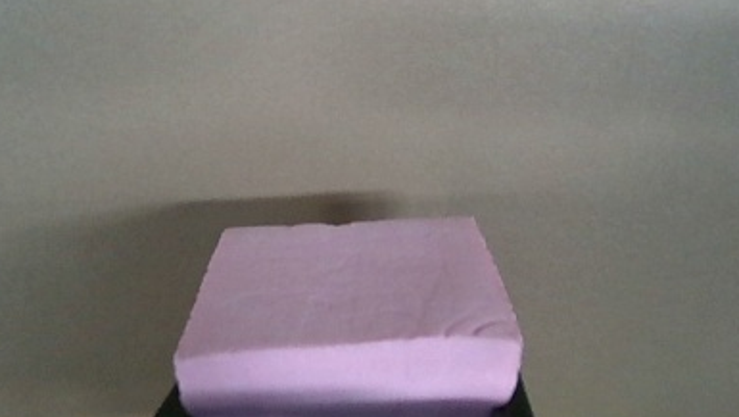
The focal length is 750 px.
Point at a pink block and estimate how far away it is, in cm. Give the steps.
Location: (348, 356)
Edge pixels: (189, 407), (492, 407)
Size in the image = 492 − 189 = 303 px
True size ≈ 5.5 cm
Distance = focal length × true size ÷ size in the image = 750 × 5.5 ÷ 303 = 13.6 cm
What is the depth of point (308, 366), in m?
0.129
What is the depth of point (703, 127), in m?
0.234
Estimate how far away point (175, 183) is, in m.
0.213
